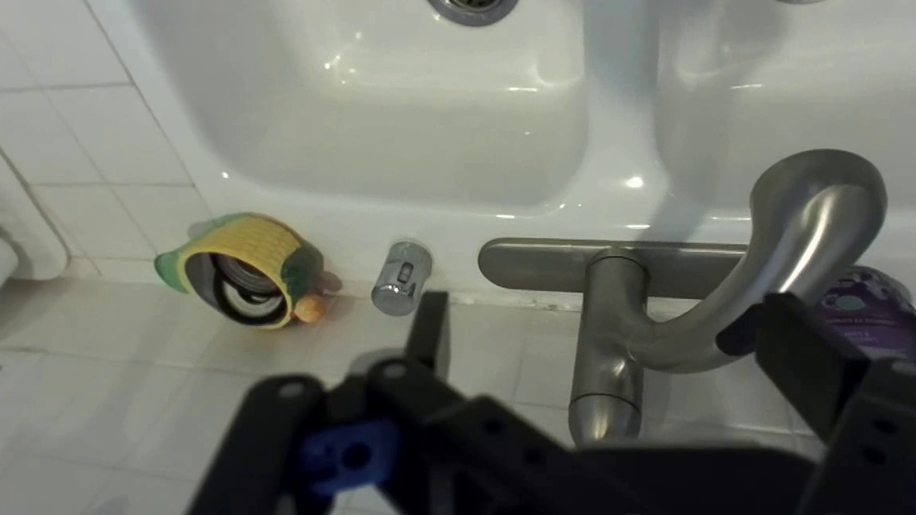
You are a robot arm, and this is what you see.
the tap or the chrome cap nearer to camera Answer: The tap
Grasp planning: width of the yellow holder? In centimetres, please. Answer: 13.7 centimeters
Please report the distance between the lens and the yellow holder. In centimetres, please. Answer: 53.0 centimeters
